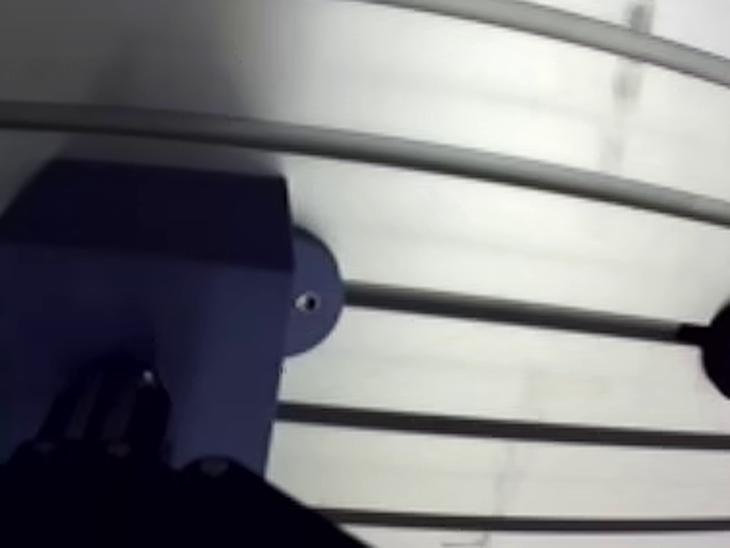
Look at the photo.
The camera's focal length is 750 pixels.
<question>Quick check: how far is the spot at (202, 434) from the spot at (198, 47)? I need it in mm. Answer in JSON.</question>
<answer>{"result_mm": 111}</answer>
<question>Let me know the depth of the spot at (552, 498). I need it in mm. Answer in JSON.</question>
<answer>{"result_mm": 300}</answer>
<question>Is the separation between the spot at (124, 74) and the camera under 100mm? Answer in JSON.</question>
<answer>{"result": false}</answer>
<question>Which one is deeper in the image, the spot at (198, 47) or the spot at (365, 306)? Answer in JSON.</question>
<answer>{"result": "spot at (365, 306)"}</answer>
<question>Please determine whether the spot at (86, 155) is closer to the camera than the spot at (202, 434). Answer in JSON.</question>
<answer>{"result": false}</answer>
